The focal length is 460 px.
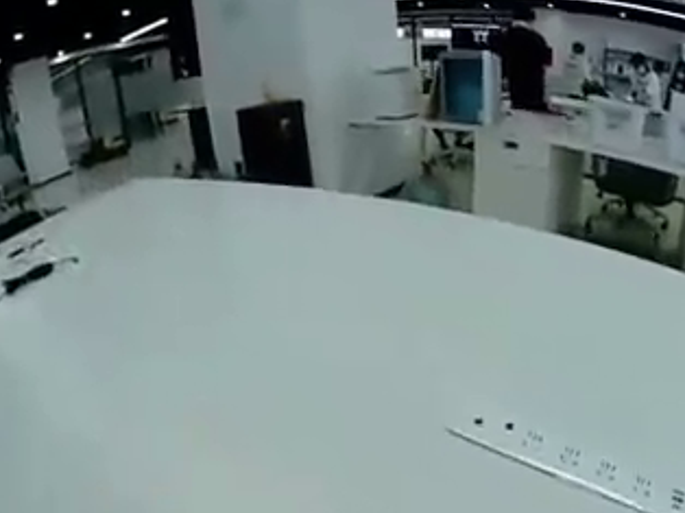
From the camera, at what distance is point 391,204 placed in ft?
3.622

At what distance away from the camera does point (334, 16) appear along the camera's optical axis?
8.664ft

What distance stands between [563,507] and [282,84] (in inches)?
108.79

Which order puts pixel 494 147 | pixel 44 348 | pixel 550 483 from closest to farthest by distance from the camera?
pixel 550 483 < pixel 44 348 < pixel 494 147

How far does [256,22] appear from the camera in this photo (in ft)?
8.647

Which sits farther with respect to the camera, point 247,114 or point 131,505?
point 247,114

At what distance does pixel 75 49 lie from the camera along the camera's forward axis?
5.130m

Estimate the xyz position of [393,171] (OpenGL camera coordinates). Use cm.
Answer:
(35.7, 61.6, -326.8)

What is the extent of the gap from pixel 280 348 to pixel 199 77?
307.2cm

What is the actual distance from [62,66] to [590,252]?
6.609 metres

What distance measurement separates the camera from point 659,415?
40.9 centimetres

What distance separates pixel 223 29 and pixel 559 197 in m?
2.323

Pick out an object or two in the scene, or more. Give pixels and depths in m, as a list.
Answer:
- flat power strip (579,463): 0.369 m

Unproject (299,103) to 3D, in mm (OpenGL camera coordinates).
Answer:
(-253, 931, -2684)

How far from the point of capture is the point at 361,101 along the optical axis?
2927 millimetres

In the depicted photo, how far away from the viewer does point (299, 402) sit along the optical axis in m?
0.487

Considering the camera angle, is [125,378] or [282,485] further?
[125,378]

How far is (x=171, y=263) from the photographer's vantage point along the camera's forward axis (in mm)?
896
